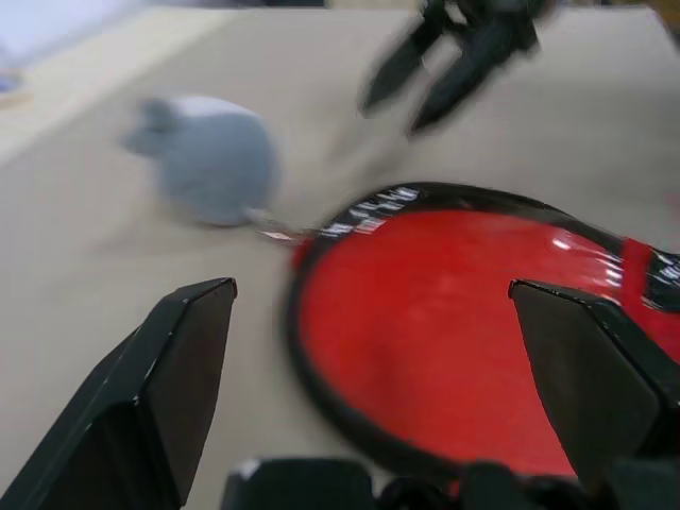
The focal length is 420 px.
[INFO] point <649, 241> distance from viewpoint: 0.239 m.
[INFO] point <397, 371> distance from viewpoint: 0.182 m.
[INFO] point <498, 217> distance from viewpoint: 0.245 m.
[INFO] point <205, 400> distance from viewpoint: 0.079 m.
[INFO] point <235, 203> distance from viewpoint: 0.257 m.
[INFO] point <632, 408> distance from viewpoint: 0.063 m.
